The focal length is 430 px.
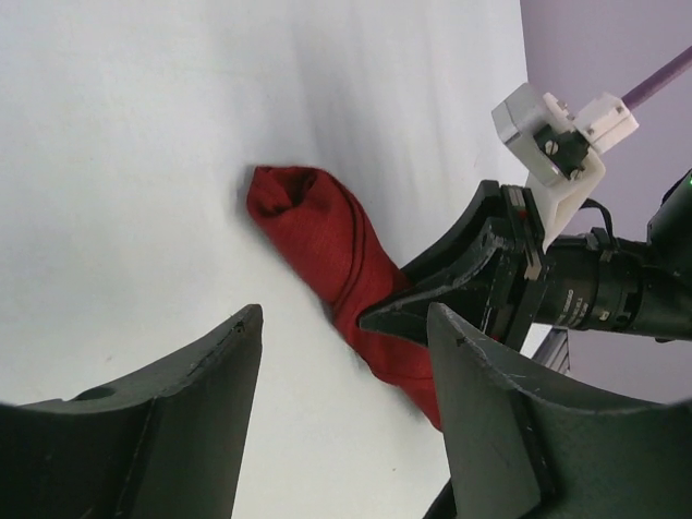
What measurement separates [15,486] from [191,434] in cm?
3.9

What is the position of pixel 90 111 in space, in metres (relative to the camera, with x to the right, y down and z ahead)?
(-0.106, -0.061, 0.174)

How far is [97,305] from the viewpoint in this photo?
176 millimetres

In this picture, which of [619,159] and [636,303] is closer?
[636,303]

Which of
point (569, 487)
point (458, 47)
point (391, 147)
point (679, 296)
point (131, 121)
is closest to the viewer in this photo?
point (569, 487)

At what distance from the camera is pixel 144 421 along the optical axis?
63 mm

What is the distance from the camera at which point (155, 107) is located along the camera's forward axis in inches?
7.71

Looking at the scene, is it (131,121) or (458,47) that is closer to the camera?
(131,121)

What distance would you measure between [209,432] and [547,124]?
190 mm

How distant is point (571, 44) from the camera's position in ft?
2.212

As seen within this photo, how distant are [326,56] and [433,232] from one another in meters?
0.188

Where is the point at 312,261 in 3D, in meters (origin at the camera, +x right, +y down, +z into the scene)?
(-0.020, 0.001, 0.248)

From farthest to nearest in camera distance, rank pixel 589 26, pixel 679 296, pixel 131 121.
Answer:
pixel 589 26
pixel 679 296
pixel 131 121

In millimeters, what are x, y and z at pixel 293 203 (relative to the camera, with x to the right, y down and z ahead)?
(-30, -32, 244)

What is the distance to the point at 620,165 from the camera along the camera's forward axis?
26.64 inches

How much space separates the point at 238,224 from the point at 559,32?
694 millimetres

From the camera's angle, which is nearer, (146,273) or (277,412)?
(146,273)

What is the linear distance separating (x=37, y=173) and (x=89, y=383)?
0.279 feet

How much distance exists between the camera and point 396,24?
0.357m

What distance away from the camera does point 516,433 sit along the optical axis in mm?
71

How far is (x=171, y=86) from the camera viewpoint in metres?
0.202

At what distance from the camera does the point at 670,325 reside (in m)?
0.234

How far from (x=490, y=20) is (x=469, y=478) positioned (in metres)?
0.588
